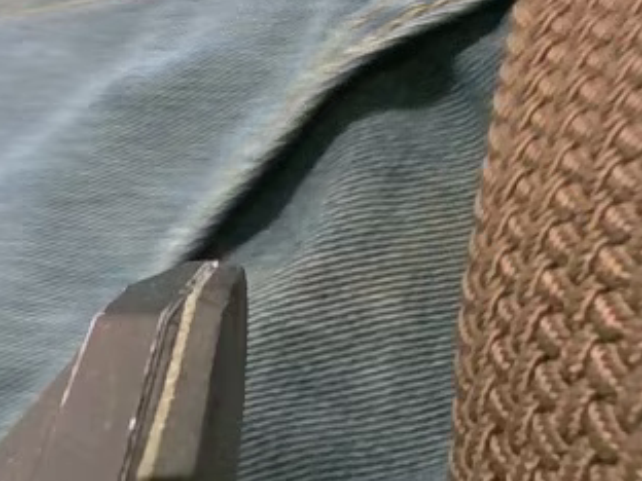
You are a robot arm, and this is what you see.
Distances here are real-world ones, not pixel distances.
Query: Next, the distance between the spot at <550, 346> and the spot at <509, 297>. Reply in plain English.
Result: 0.9 cm
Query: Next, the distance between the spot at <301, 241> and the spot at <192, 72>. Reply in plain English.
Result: 6.1 cm
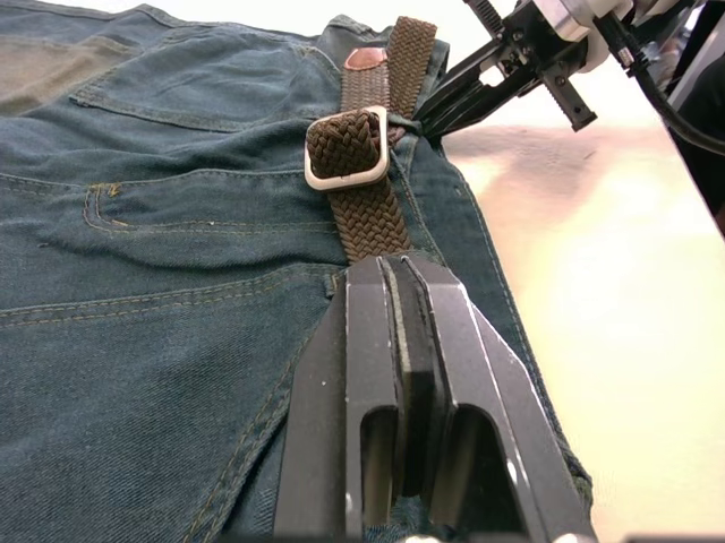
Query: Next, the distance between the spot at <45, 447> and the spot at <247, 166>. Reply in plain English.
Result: 17.1 cm
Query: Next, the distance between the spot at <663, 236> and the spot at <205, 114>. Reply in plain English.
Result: 30.6 cm
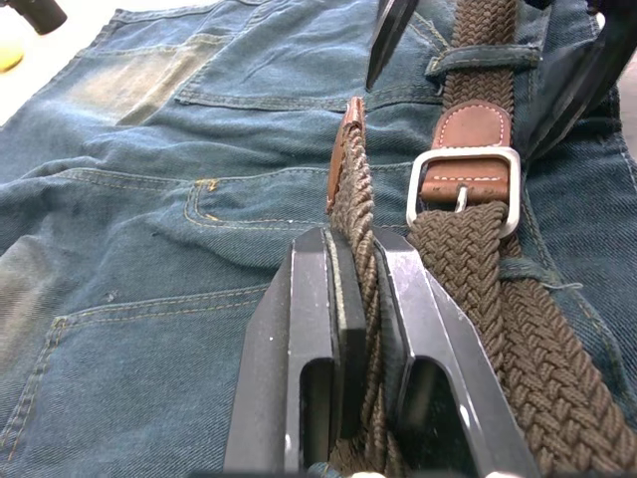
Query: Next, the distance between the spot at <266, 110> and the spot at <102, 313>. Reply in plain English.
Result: 17.3 cm
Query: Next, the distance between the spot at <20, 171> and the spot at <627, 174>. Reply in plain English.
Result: 42.4 cm
